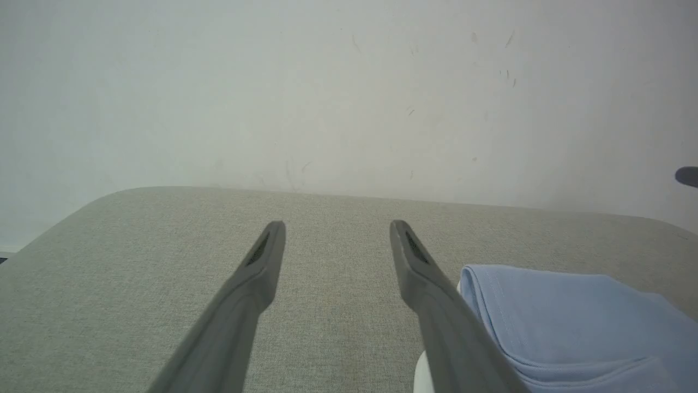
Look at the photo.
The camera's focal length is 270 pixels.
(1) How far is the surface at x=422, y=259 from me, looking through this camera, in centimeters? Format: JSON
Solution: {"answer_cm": 8.1}
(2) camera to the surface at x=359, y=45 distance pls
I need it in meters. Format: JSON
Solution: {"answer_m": 0.476}
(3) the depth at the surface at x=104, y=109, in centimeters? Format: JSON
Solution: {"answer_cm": 52.8}
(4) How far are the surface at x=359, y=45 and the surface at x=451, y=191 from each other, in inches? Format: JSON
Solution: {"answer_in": 14.3}
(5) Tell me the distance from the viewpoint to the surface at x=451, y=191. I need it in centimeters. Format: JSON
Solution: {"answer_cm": 60.8}
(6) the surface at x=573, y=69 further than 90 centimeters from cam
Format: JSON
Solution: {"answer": false}
